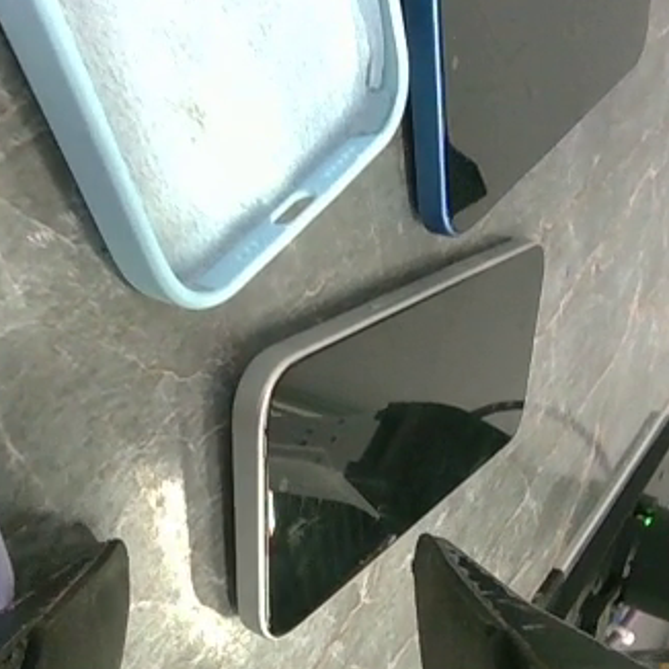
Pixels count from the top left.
- To put the phone located at (368, 417) at the light blue case located at (216, 95), which way in the frame must it move? Answer with up or down.
- Up
- Across the image, toward the light blue case located at (216, 95), which way does the phone located at (368, 417) need to go? Left or right?
- Left
- fingertips past the phone located at (368, 417) after moving the gripper 3 inches forward?
- Yep
